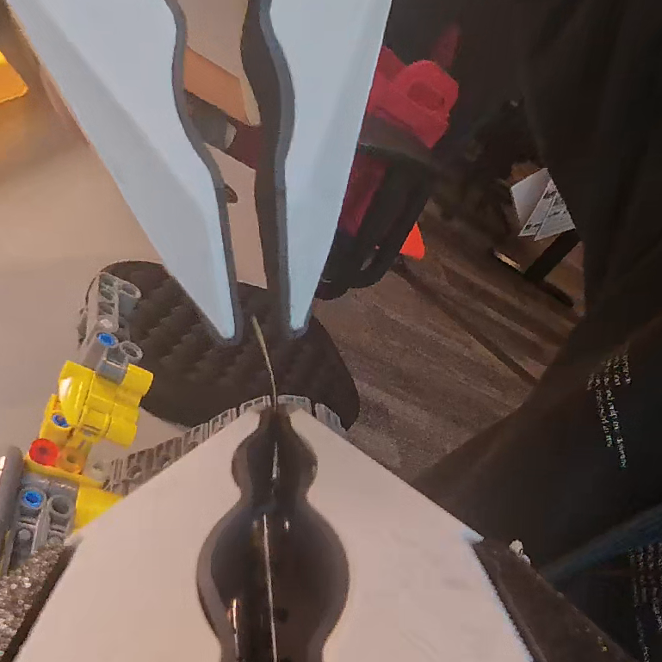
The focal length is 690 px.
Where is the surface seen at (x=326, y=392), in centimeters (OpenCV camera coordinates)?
(-0.4, 4.6, 46.1)

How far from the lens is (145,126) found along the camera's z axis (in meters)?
0.119

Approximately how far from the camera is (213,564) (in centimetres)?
8.8

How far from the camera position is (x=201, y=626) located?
3.01 inches

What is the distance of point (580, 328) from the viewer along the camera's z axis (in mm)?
317

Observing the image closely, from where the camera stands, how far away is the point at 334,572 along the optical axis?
0.093m

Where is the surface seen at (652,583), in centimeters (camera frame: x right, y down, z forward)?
(9.9, 8.0, 20.8)

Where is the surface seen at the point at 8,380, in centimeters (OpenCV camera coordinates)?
(-16.1, 2.8, 33.8)

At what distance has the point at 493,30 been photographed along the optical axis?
1.279 metres

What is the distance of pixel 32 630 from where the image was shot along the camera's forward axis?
74 mm

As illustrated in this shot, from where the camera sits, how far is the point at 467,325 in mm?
2786

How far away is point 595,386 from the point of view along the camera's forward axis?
261mm
